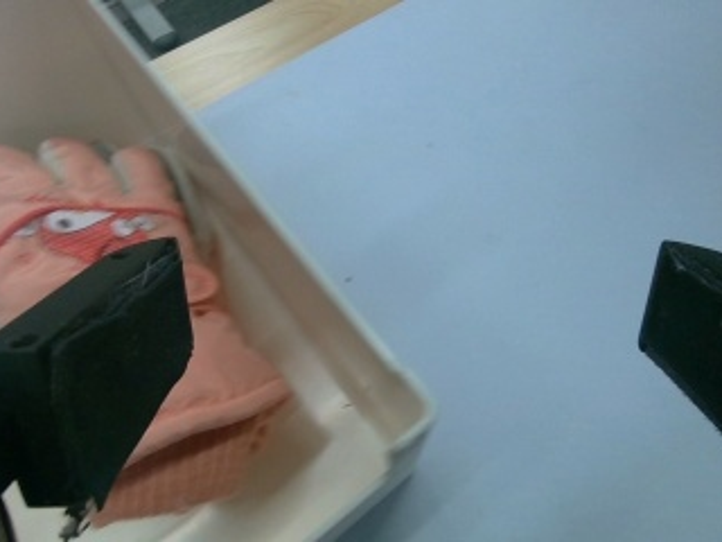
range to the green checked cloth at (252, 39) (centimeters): no green checked cloth in this image
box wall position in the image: (289, 306)
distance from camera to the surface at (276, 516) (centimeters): 23.6
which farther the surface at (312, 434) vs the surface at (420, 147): surface at (420, 147)
